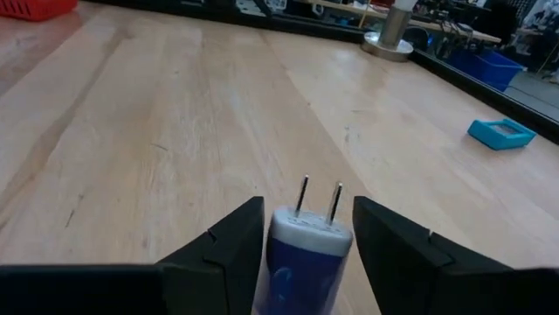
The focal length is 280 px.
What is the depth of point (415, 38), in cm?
60.1
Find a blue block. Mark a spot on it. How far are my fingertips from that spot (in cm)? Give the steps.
Where the fingertips would meet: at (308, 207), depth ≈ 10.9 cm
Blue block: at (503, 135), depth ≈ 27.8 cm
Ahead = object depth − fingertip depth = 27.8 − 10.9 = 16.9 cm
Right of the fingertips ≈ 21.1 cm
Down from the fingertips ≈ -4.3 cm
Straight-line distance = √(ahead² + right² + down²) = √(16.9² + 21.1² + (-4.3)²) = 27.4 cm
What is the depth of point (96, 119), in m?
0.192
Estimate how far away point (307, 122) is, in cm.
25.0
